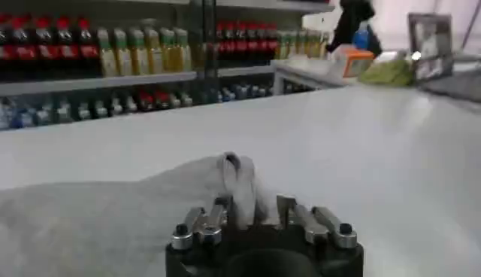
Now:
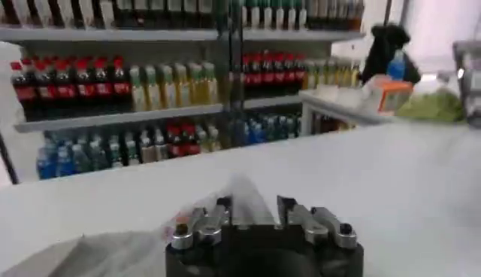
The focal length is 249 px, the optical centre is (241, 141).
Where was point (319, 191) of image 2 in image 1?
[290, 135]
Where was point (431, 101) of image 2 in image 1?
[388, 68]
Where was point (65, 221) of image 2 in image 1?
[55, 160]
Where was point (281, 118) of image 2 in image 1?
[253, 88]
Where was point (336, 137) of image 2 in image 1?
[305, 97]
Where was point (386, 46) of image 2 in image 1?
[353, 18]
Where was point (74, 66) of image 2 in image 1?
[33, 25]
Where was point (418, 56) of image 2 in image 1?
[382, 31]
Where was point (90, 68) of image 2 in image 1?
[53, 28]
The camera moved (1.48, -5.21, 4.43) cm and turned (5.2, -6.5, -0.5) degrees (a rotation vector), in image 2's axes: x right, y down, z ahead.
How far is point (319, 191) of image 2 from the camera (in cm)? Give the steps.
Match in image 1: (290, 135)
Lens distortion: small
With the camera's turn undone = (290, 135) rotated by (-5.2, 6.5, 0.5) degrees = (320, 158)
Shift in y = 158 − 191 = -33 px
Pixels from centre = 158 − 141 = 17 px
Depth = (focal length × move down − pixels from centre × move ahead) / shift = (249 × (-5.21) − 17 × 4.43) / (-33) = (-1297.29 − 75.31) / (-33) = -1372.6 / (-33) = 41.6 cm
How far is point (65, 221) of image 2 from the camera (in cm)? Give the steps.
Match in image 1: (55, 160)
Lens distortion: small
With the camera's turn undone = (55, 160) rotated by (-5.2, 6.5, 0.5) degrees = (94, 179)
Shift in y = 179 − 221 = -42 px
Pixels from centre = 179 − 141 = 38 px
Depth = (focal length × move down − pixels from centre × move ahead) / shift = (249 × (-5.21) − 38 × 4.43) / (-42) = (-1297.29 − 168.34) / (-42) = -1465.63 / (-42) = 34.9 cm
